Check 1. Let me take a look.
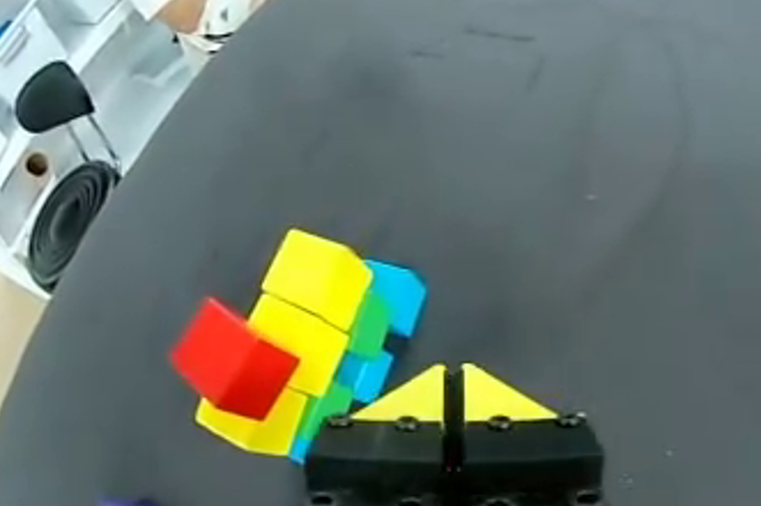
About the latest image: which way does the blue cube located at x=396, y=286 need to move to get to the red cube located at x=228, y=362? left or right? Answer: left
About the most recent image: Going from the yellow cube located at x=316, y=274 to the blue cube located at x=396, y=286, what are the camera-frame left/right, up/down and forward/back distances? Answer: 1.0 inches right, then 0.6 inches down, then 2.3 inches forward
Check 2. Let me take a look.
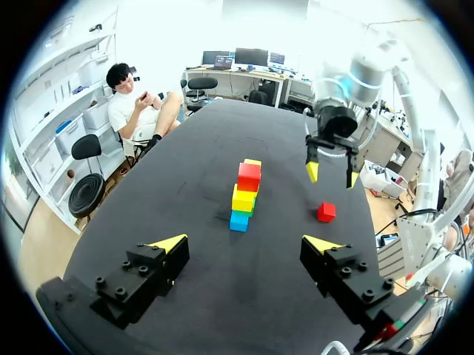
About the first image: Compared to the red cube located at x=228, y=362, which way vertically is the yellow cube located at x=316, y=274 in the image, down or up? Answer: up
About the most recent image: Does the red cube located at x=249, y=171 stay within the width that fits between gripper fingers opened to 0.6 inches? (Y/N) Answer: N
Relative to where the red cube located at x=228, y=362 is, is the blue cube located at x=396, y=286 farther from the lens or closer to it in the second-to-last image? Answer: farther
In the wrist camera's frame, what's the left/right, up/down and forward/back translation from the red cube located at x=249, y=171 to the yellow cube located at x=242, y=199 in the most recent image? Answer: 0.4 inches left, then 1.5 inches down, then 0.1 inches forward
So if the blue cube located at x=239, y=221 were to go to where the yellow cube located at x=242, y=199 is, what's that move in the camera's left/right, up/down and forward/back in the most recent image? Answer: 0.2 inches right, then 1.7 inches up, then 1.6 inches back
